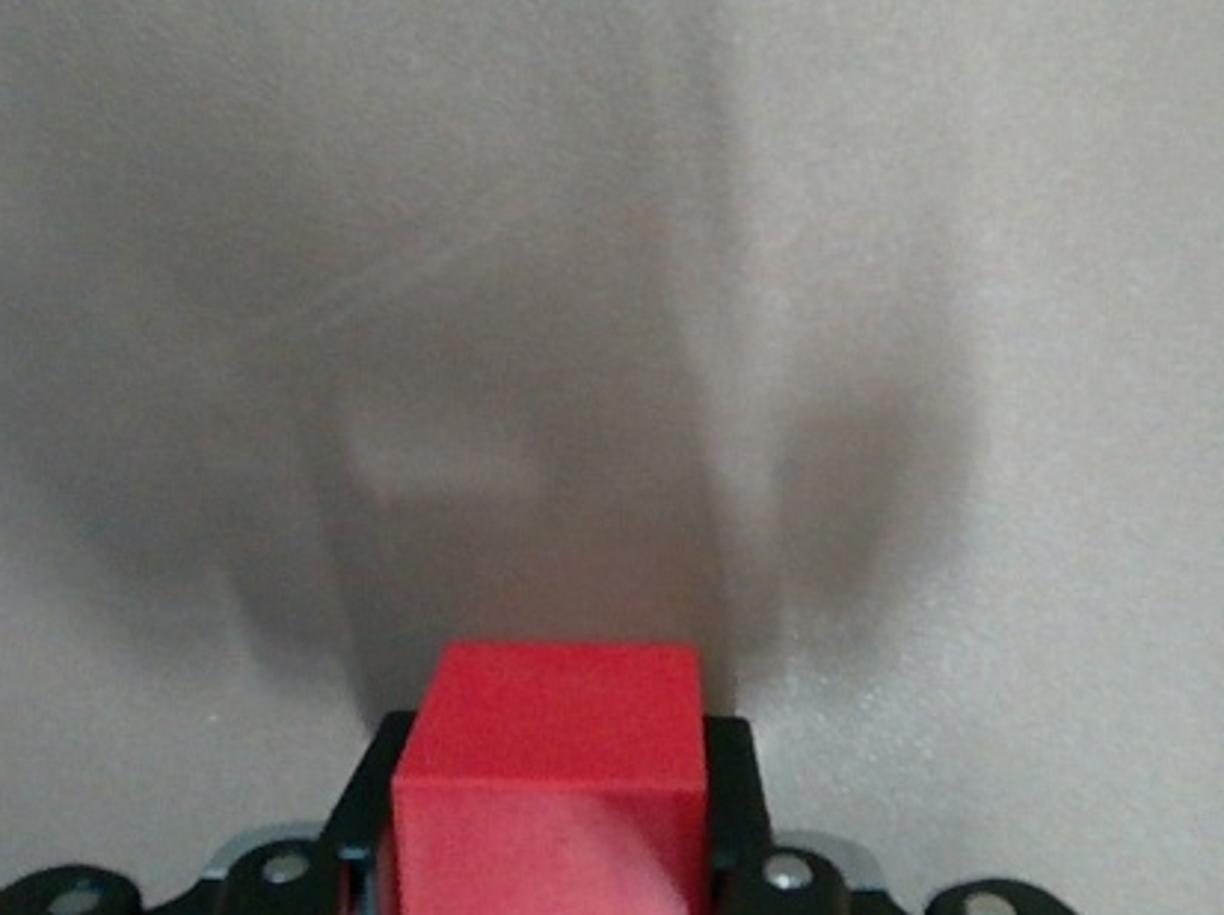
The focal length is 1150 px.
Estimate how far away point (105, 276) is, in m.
0.157
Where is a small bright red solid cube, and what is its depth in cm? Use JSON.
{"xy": [552, 771], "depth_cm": 13.2}
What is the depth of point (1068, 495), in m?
0.158
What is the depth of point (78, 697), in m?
0.170
